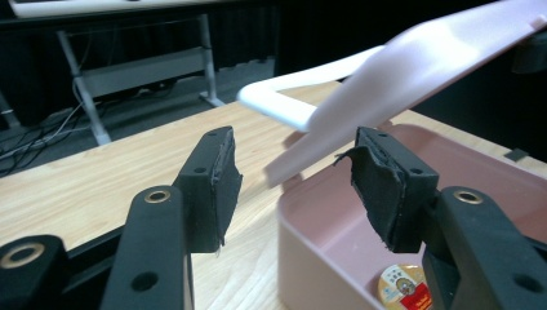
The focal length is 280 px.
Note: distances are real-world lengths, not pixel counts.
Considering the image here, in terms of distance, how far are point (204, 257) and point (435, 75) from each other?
0.29 metres

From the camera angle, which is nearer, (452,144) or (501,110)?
(452,144)

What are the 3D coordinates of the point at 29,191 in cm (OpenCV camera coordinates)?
(-35.2, 5.3, 40.0)

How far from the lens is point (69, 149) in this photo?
5.207 ft

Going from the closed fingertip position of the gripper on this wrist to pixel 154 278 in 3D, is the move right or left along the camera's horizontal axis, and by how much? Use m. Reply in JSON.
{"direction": "left", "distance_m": 0.032}

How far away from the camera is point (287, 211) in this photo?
24.1 centimetres

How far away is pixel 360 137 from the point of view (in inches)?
3.97

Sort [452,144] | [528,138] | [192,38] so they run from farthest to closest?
[192,38]
[528,138]
[452,144]

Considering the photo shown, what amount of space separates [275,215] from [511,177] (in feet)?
0.85

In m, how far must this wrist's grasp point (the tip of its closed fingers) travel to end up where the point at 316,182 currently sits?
0.15

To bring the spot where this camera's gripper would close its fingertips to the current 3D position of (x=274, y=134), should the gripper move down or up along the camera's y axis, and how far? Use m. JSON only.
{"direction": "up", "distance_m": 0.041}

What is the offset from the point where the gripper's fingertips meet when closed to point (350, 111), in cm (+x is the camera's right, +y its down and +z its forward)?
(3.1, -2.5, 3.8)

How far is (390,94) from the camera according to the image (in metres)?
0.14

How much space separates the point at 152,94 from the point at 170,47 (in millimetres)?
382

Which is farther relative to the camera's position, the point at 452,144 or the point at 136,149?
the point at 136,149

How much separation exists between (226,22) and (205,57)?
0.63 metres

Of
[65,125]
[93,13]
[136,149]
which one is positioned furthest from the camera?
[65,125]

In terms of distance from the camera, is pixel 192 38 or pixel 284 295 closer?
pixel 284 295

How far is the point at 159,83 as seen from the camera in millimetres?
2138

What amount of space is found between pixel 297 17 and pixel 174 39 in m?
1.04

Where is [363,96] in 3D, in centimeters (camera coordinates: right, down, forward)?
(4.6, -3.0, 14.3)

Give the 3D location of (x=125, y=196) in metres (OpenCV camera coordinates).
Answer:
(-0.210, 0.059, 0.396)

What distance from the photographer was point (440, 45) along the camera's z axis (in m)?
0.13

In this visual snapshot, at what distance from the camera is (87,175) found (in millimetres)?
431

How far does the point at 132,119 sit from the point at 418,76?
199.3 centimetres

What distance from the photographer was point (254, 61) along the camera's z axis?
2613mm

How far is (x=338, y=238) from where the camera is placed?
0.34m
